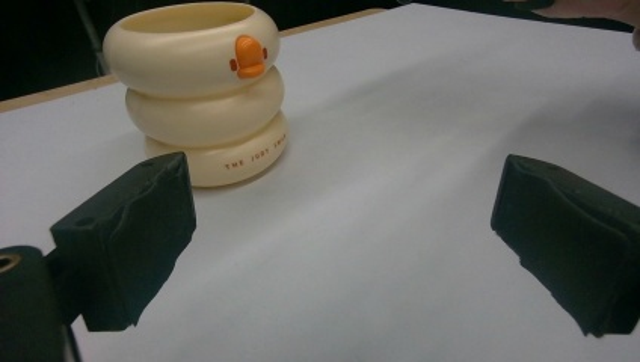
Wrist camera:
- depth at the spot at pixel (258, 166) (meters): 0.22
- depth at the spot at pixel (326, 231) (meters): 0.19
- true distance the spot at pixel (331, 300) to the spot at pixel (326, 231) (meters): 0.04
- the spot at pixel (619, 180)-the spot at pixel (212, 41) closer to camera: spot at pixel (212, 41)
